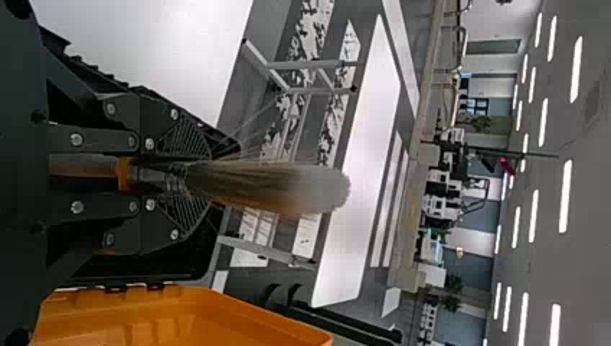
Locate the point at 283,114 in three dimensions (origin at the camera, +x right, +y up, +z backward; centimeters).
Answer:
(-18.1, 37.8, -207.9)

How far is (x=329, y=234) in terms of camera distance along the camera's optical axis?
110.9 cm

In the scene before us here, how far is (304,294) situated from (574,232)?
14.124ft

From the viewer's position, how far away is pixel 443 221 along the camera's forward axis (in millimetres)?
8315

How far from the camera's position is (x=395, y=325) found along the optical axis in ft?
24.030

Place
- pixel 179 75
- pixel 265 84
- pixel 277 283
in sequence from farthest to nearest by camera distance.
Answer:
pixel 277 283 → pixel 265 84 → pixel 179 75

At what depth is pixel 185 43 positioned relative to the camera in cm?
48.1

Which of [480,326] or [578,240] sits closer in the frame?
[578,240]

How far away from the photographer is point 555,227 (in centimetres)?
534.8

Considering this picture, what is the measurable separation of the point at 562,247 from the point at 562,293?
720mm

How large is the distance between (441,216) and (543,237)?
2429 mm

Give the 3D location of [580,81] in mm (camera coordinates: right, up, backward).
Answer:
(4484, 1501, -5165)

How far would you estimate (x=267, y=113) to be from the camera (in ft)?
6.309

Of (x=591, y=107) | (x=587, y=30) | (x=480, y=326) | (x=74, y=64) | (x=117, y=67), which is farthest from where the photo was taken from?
(x=480, y=326)

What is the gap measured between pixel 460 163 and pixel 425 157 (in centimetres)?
233.9

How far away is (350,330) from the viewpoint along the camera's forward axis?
1.932 meters

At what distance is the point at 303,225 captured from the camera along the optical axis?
2549mm

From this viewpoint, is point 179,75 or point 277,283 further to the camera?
point 277,283

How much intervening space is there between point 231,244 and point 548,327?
5.888m

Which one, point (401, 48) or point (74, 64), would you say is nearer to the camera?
point (74, 64)

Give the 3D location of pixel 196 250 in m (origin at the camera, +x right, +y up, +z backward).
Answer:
(-0.138, -0.095, -0.378)

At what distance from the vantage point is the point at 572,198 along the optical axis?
4818 mm

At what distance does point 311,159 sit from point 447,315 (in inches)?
409.12
